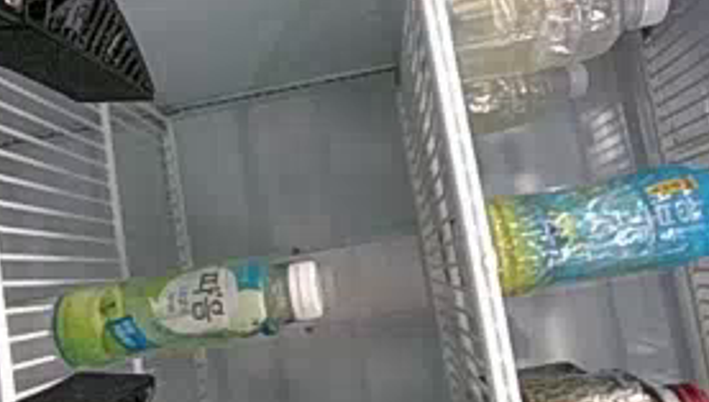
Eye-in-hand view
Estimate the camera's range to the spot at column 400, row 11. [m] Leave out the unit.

0.512

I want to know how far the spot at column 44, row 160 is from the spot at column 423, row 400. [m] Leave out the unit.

0.540

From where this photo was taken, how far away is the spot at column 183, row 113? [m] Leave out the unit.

0.679

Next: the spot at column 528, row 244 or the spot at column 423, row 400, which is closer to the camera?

spot at column 528, row 244

